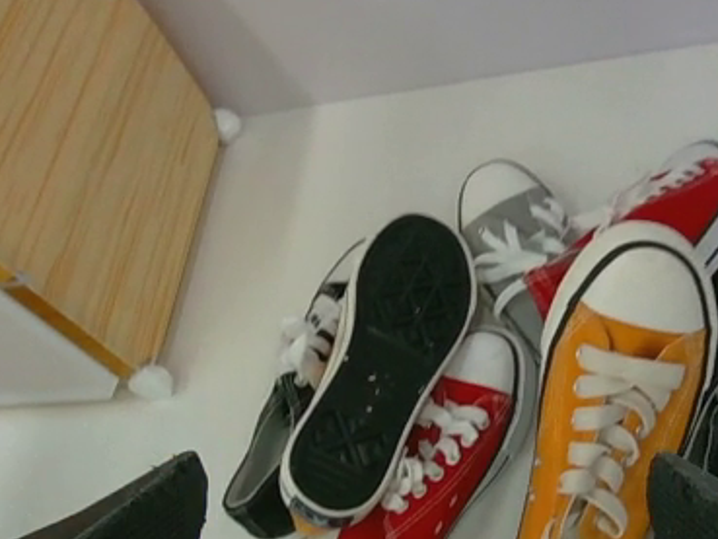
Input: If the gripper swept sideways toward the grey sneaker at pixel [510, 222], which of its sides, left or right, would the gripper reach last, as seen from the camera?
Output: right
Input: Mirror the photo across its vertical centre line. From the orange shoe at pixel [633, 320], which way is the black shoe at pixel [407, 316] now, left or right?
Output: right
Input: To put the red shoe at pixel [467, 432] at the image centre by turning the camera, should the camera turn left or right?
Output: right
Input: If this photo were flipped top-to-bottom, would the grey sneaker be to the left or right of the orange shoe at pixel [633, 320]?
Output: left
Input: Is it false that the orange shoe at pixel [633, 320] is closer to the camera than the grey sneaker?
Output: no
